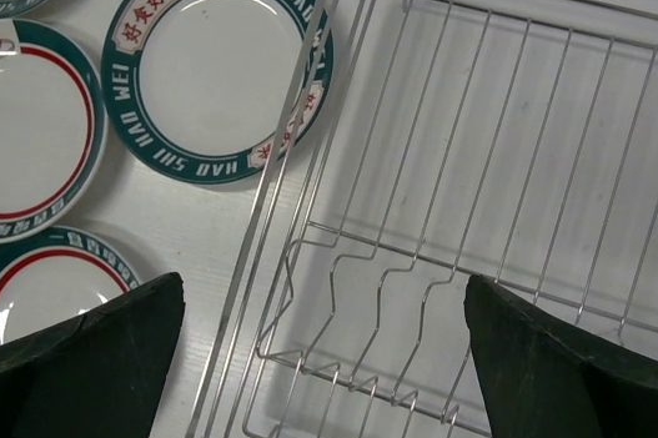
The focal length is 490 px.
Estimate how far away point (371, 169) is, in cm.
38.8
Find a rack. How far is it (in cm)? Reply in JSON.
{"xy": [525, 132], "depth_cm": 37.0}
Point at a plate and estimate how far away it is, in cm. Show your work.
Pixel: (18, 111)
Endpoints: (18, 20), (18, 238)
Size in pixels = 238 - 20 = 218 px
Real size ~ 19.6 cm
Depth = focal length * real size / size in pixels = 490 * 19.6 / 218 = 44.1 cm
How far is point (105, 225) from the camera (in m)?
0.426
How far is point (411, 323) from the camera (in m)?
0.376
